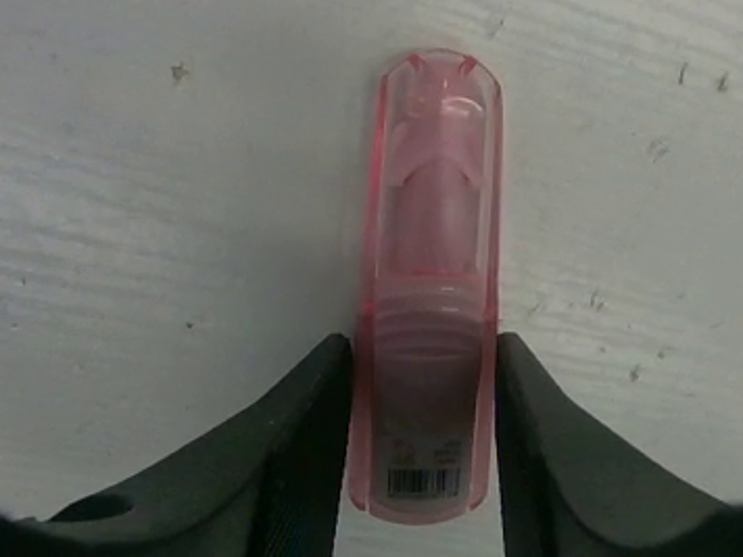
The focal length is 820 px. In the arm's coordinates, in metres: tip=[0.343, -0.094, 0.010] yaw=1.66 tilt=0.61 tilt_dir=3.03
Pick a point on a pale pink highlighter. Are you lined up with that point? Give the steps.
Pale pink highlighter: pixel (437, 272)
Going straight down, the gripper lands at: (412, 392)
Error right in the image ≈ 0.005 m
Error up in the image ≈ 0.024 m
Image right, in the arm's axes = (cos(yaw), sin(yaw)) = (cos(1.66), sin(1.66)) = (-0.089, 0.996)
Image up, in the arm's axes = (-sin(yaw), cos(yaw)) = (-0.996, -0.089)
Move = error right × image right + error up × image up = 0.005 × (-0.089, 0.996) + 0.024 × (-0.996, -0.089) = (-0.024, 0.003) m
Goal = tip + move = (0.343, -0.094) + (-0.024, 0.003) = (0.319, -0.091) m
Distance to move = √((-0.024)² + 0.003²) = 0.024 m
Lined up (within 0.02 m)? 0.024 ≥ 0.02, so no
